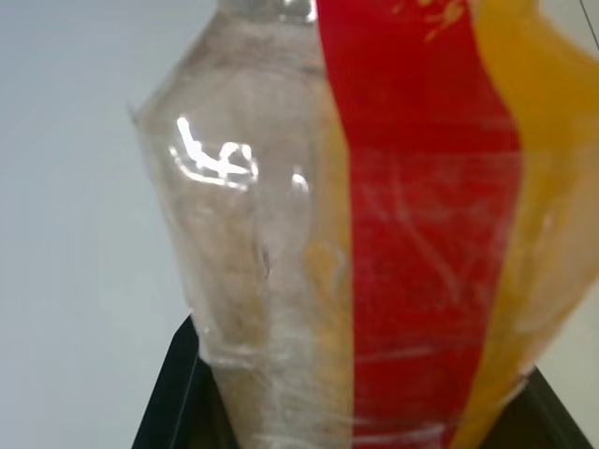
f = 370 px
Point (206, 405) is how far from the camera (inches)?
2.5
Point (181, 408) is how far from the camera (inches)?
2.3
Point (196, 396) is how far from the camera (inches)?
2.4
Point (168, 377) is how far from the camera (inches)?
2.5
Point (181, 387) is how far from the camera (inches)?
2.4
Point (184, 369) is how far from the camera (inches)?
2.5
